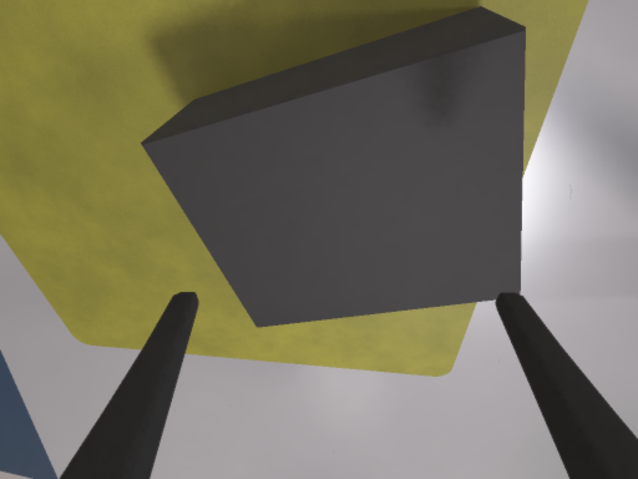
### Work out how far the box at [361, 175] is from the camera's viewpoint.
154 millimetres

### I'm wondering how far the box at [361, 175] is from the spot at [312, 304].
88 millimetres

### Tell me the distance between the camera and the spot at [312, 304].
209 millimetres

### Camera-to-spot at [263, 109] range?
141 millimetres

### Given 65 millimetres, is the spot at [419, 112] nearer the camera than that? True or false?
false

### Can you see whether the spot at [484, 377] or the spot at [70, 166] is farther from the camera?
the spot at [484, 377]

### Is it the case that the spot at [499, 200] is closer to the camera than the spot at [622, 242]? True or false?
true

